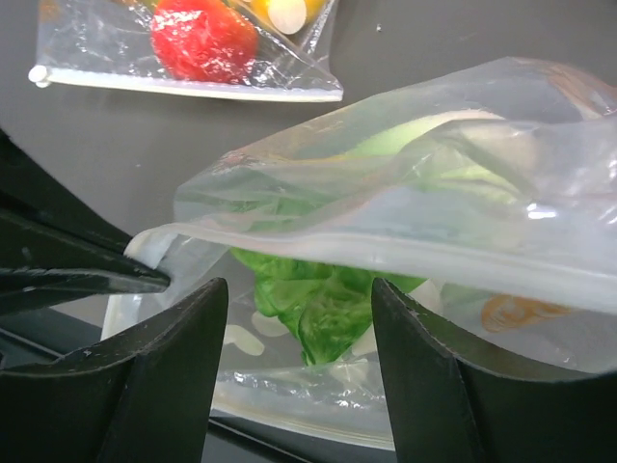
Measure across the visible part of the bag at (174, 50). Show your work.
Real size ≈ 24.6 cm
Endpoints: (38, 50), (328, 50)
Size in pixels = 328 - 38 = 290 px
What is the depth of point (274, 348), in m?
0.27
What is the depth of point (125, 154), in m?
0.35
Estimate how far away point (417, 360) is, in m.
0.09
